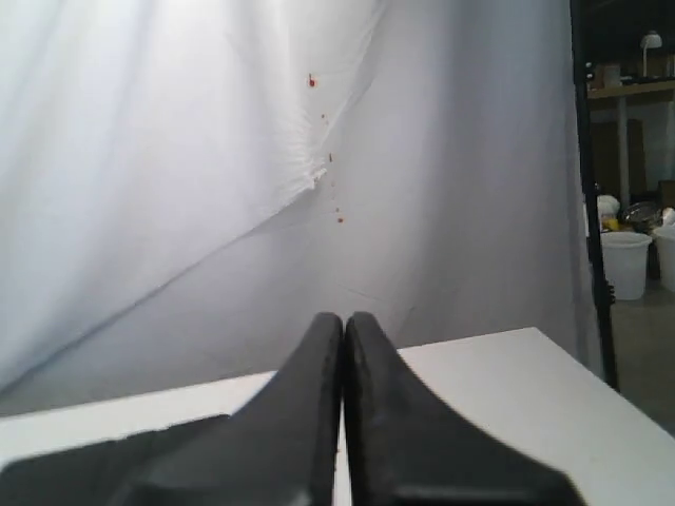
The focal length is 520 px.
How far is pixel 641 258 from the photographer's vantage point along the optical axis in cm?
283.2

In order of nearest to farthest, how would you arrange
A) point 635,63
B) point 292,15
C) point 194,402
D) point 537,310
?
point 194,402, point 292,15, point 537,310, point 635,63

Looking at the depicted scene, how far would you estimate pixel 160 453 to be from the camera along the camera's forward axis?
46.2 cm

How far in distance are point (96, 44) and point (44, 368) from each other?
24.10 inches

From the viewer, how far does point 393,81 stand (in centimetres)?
99.4

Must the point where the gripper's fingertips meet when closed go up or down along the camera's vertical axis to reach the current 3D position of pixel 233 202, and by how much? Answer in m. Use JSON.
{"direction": "up", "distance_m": 0.090}

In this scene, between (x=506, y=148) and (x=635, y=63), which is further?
(x=635, y=63)

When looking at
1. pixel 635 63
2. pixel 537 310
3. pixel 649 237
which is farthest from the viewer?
pixel 635 63

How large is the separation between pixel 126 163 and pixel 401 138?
0.52 meters

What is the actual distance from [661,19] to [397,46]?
132.33 inches

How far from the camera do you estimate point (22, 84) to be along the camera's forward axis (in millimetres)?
896

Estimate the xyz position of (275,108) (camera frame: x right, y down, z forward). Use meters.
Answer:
(-0.112, -0.227, 0.949)

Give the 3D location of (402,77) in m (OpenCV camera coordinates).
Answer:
(0.125, -0.296, 0.993)

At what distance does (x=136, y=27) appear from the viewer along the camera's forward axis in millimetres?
905

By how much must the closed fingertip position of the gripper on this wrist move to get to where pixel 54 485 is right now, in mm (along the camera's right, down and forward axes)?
(-242, 181, 325)

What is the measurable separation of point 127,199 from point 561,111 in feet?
2.76

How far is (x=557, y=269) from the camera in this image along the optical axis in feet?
3.53

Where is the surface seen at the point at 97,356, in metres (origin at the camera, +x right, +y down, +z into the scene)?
(-0.464, 0.241, 1.015)

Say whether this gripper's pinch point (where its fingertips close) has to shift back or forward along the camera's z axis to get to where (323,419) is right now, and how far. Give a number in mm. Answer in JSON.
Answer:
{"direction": "back", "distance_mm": 47}

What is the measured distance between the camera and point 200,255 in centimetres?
99.6

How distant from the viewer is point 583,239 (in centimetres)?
104.3

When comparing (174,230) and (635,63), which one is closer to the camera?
(174,230)

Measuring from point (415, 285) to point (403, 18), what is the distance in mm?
516

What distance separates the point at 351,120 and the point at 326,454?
96.7cm

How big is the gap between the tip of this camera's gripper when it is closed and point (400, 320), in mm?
974

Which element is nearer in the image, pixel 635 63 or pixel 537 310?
pixel 537 310

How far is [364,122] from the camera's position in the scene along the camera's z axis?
1.00 meters
